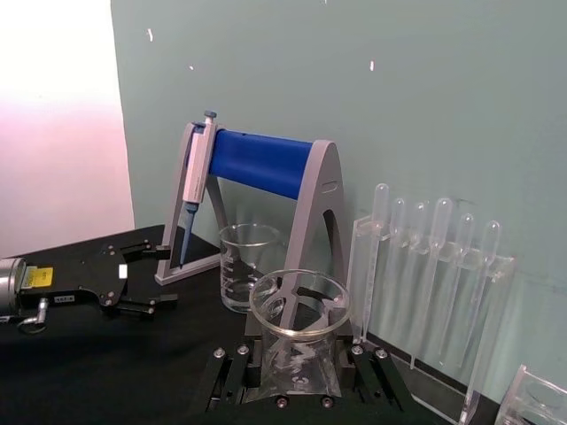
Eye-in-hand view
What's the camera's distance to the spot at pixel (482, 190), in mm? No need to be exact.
355

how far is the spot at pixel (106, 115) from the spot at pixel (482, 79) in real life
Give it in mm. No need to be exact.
928

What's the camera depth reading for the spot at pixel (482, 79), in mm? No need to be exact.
334

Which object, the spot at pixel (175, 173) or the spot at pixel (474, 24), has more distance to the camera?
spot at pixel (175, 173)

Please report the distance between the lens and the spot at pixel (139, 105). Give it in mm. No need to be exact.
905

